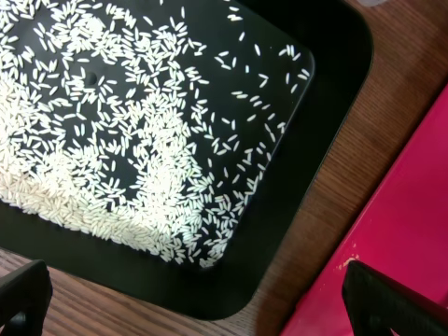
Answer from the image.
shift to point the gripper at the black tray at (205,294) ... 0.5 centimetres to the right, 8.0 centimetres down
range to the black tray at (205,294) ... 18.7 centimetres
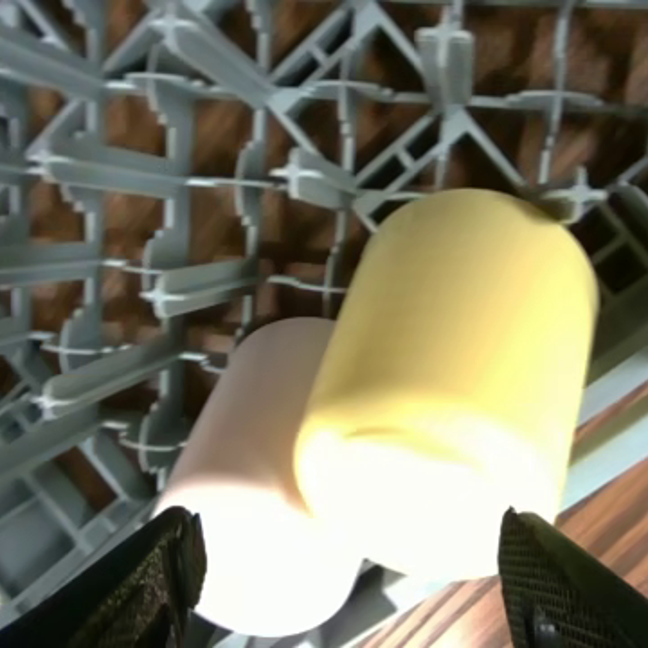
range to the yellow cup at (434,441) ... 12.8 centimetres
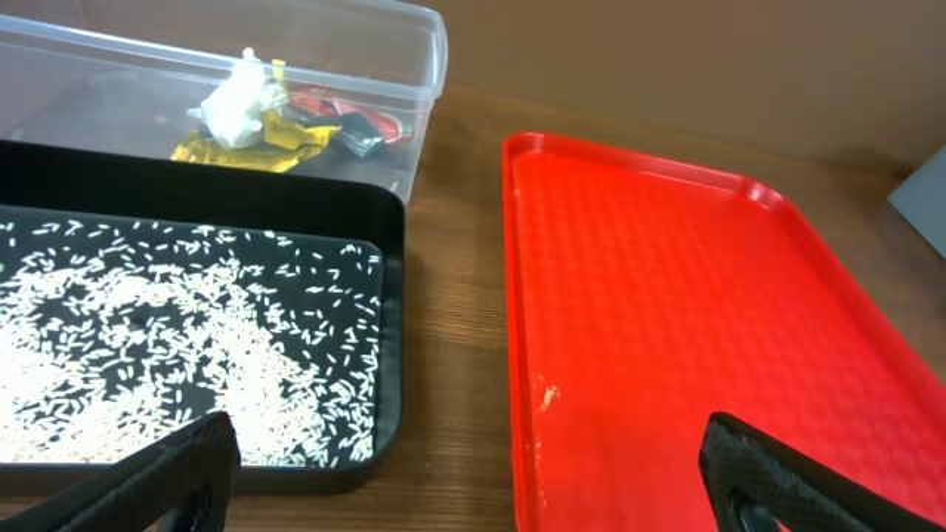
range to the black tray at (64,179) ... 27.7 centimetres
